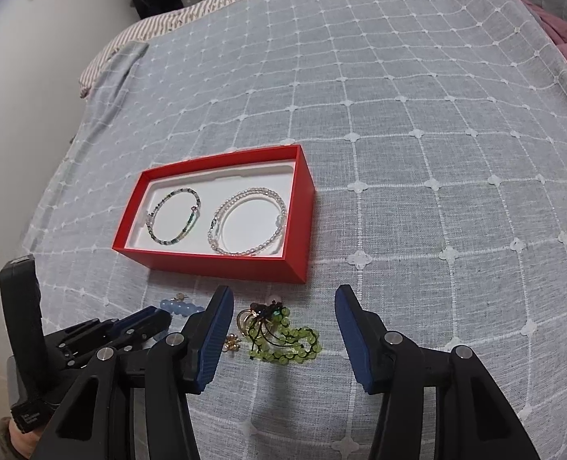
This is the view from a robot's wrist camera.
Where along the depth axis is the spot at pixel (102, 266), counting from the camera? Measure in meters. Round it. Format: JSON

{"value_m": 0.27}

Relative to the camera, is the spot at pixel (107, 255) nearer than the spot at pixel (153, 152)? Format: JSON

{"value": true}

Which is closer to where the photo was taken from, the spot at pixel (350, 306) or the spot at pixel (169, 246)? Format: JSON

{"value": "spot at pixel (350, 306)"}

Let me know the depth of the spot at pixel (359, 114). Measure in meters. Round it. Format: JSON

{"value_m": 0.27}

